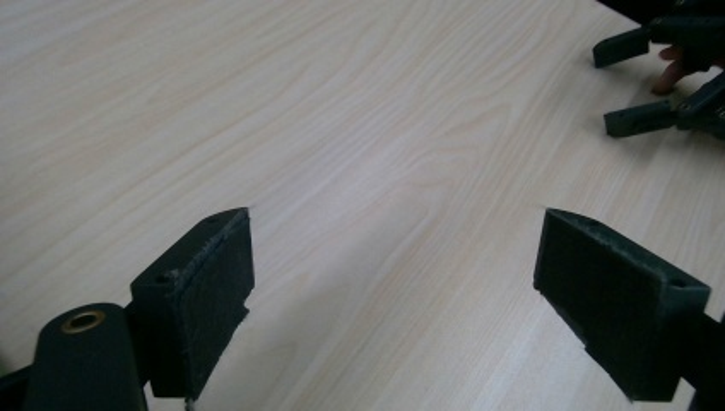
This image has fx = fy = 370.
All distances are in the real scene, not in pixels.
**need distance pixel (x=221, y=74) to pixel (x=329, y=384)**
8.9in

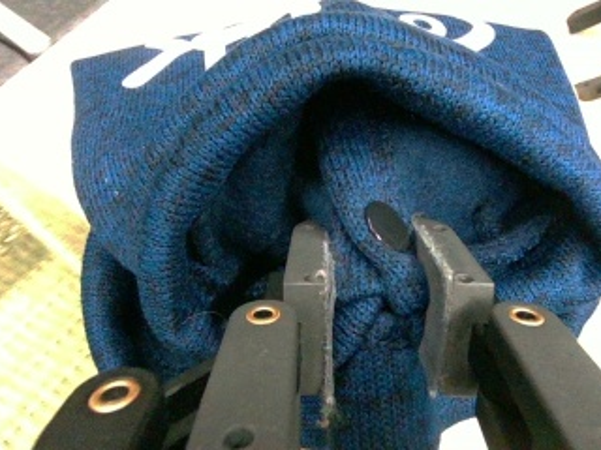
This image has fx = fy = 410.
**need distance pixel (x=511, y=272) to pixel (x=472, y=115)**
2.0in

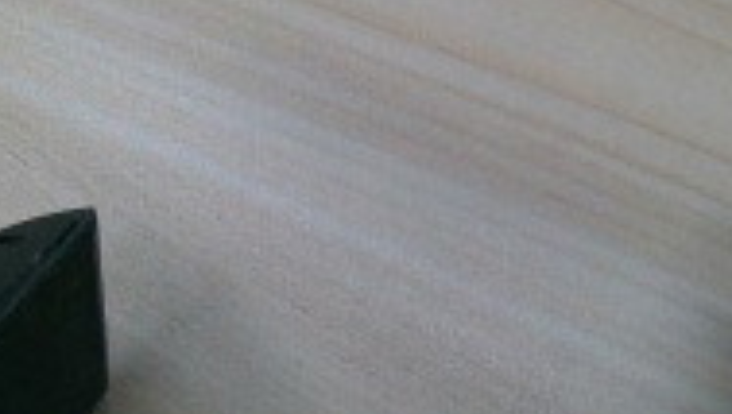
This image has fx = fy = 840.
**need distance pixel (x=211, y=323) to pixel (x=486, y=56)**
2.3in

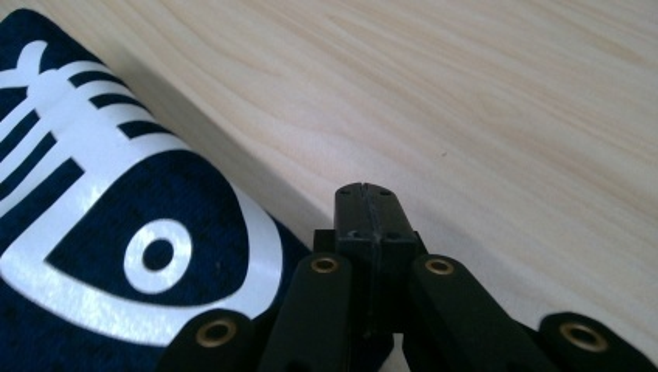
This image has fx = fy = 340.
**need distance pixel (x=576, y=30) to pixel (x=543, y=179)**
3.5in

